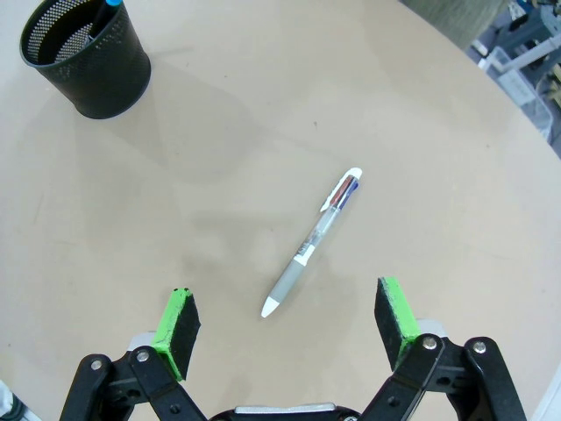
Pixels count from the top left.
depth at the surface at column 90, row 46	5.8in
the surface at column 167, row 359 vs the surface at column 525, row 231 nearer camera	the surface at column 167, row 359
the surface at column 488, row 271 distance from viewpoint	10.8in
estimated depth of the surface at column 193, row 287	9.3in
depth of the surface at column 441, row 63	11.3in
